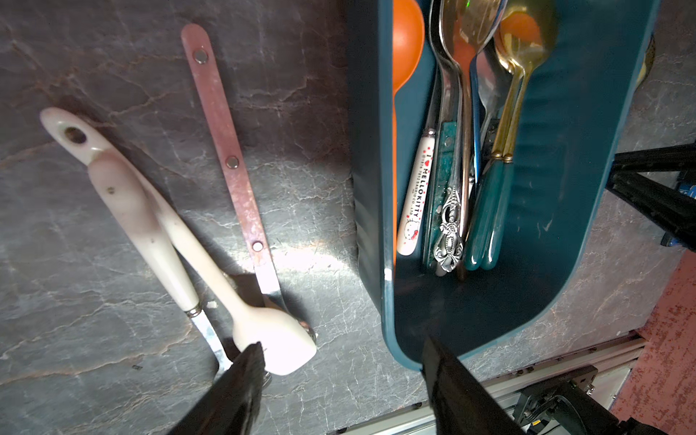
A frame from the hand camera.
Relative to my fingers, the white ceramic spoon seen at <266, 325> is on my left.
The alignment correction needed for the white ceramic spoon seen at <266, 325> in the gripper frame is 1.9 in left and 1.3 in down.
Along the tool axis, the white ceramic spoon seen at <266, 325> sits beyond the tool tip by 1.6 in.
